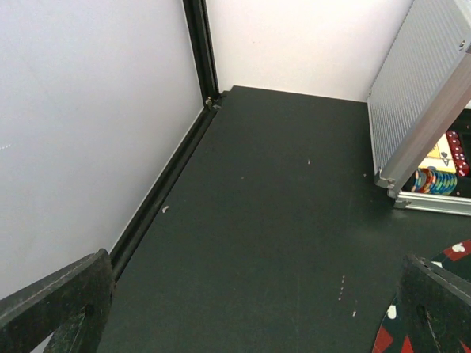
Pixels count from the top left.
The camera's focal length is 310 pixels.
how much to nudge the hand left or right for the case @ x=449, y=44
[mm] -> 181 mm to the right
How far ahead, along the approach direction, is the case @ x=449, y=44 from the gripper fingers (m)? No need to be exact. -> 0.24 m
